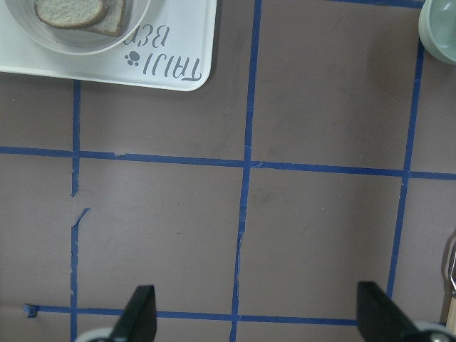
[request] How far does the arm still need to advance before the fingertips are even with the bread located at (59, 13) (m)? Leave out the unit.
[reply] 0.279
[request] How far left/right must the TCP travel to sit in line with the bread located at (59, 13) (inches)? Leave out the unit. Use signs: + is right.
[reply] -8.9
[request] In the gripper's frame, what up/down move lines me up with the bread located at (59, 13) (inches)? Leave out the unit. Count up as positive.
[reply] 8.9
